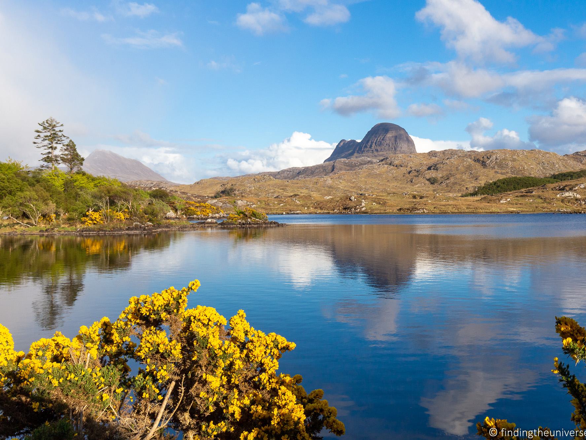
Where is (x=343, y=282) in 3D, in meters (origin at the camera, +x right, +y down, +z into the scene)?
(4.32, 5.35, 32.94)

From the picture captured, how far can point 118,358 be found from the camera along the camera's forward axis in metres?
11.3

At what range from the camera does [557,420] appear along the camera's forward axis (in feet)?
40.0

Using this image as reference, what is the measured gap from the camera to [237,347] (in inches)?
416

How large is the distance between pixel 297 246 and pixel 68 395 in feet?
174

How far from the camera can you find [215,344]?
10093 millimetres

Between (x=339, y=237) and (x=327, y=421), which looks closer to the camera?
(x=327, y=421)

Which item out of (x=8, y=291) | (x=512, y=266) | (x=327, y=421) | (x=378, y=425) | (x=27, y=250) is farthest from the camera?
(x=27, y=250)

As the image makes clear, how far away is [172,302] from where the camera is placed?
439 inches

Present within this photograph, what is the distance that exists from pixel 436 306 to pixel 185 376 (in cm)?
1881

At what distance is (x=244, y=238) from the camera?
7700 centimetres

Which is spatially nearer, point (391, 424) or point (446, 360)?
point (391, 424)

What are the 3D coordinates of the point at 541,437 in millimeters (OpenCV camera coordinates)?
(4441, 3895, 6955)

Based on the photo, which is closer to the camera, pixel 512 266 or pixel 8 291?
pixel 8 291

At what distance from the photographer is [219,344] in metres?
10.2

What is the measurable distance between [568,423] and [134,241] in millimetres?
69125

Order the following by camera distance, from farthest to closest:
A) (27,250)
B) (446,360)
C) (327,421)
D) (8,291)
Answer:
(27,250) → (8,291) → (446,360) → (327,421)

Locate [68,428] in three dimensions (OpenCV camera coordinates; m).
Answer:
(-4.42, 4.11, 7.38)

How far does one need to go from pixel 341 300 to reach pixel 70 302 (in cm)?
1840

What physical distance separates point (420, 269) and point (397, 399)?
26.9m

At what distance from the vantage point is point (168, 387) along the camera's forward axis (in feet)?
34.6

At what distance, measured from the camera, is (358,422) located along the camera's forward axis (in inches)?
472

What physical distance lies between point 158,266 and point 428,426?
34707mm
